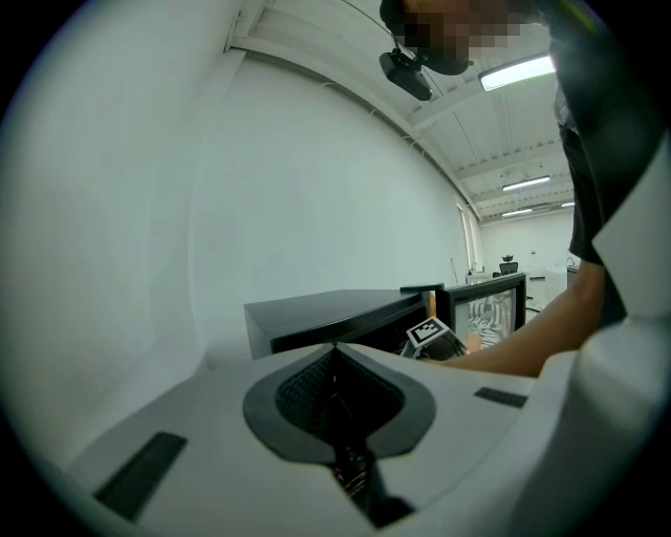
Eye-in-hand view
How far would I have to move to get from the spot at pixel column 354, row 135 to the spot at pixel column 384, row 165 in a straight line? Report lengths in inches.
14.2
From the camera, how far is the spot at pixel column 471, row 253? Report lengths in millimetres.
2919
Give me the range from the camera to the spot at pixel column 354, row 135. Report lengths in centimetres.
105.8
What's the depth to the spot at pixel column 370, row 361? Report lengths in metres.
0.077
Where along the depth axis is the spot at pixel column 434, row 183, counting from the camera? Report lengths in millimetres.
1973
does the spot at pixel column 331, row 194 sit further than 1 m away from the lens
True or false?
false
